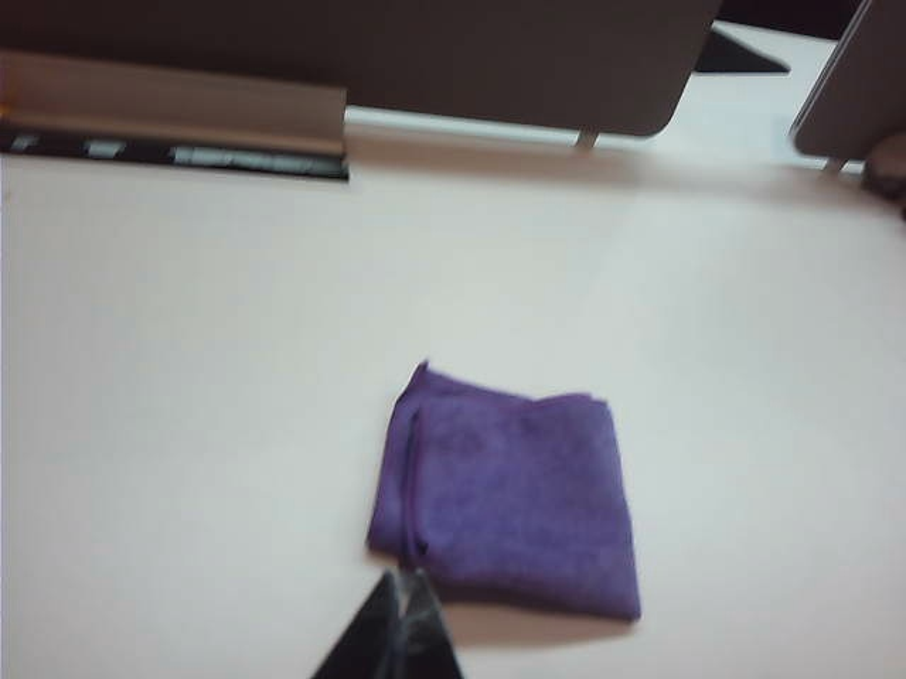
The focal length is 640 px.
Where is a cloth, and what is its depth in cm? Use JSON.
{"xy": [510, 488], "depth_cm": 40.5}
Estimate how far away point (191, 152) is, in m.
0.64
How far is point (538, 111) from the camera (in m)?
0.78
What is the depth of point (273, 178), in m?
0.64
